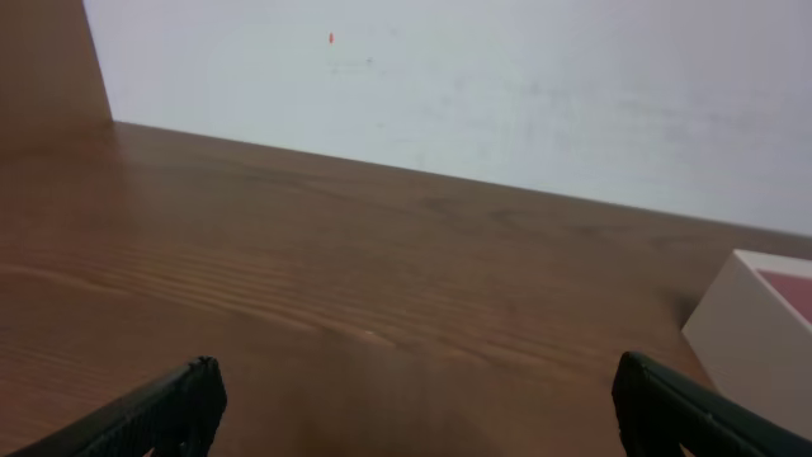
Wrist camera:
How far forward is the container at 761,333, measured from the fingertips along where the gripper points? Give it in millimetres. 148 millimetres
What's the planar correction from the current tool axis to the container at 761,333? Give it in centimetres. Right by 24.0 centimetres and down by 11.3 centimetres
